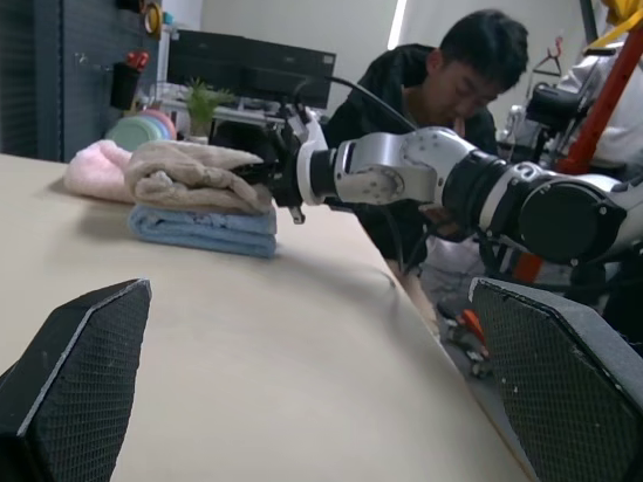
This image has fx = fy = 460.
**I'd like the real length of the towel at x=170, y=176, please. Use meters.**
0.120 m

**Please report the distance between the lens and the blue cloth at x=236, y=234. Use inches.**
18.8 in

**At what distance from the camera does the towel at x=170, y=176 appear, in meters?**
0.464 m

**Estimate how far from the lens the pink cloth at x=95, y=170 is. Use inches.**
22.9 in

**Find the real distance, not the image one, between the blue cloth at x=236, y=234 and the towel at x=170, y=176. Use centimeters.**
8.8 cm

